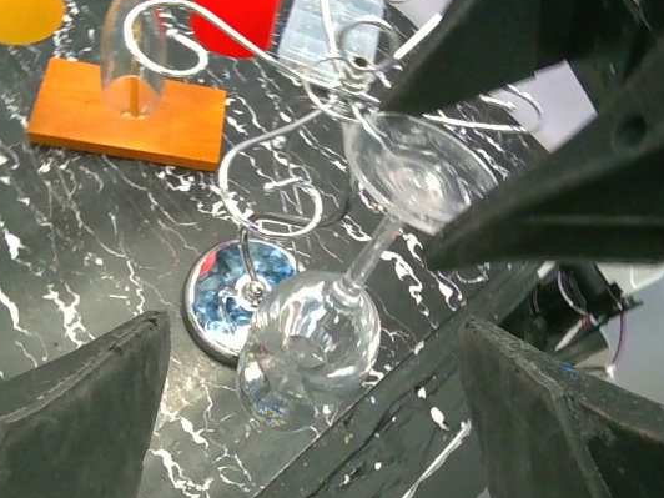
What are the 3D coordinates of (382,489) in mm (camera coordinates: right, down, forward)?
(50, 240, 533)

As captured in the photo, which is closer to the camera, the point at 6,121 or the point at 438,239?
the point at 438,239

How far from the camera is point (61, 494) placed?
8.6 cm

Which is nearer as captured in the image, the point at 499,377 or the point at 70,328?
the point at 499,377

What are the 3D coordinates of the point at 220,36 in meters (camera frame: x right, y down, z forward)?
(-0.100, -0.190, 0.483)

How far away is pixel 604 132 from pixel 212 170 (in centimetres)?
55.8

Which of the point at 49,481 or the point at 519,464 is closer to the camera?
the point at 49,481

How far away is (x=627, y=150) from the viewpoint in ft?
0.444

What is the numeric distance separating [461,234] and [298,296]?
10.7cm

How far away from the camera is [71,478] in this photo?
0.090 meters

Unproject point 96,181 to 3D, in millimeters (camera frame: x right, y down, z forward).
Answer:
(-265, -76, 601)

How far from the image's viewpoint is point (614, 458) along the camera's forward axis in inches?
2.82

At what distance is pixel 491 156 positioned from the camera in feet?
2.697

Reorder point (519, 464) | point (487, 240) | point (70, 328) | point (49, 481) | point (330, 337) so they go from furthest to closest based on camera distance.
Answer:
point (70, 328)
point (330, 337)
point (487, 240)
point (519, 464)
point (49, 481)

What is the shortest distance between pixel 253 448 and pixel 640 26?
466mm

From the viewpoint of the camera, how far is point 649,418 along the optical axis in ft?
0.250

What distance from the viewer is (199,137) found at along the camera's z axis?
64.8 centimetres

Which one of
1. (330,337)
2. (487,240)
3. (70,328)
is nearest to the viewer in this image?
(487,240)

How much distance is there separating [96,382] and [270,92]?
0.693 meters

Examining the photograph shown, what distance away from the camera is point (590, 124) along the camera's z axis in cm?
14.3

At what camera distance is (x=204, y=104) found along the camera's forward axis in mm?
677

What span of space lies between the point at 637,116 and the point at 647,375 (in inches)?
27.23

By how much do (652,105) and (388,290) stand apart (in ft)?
1.735
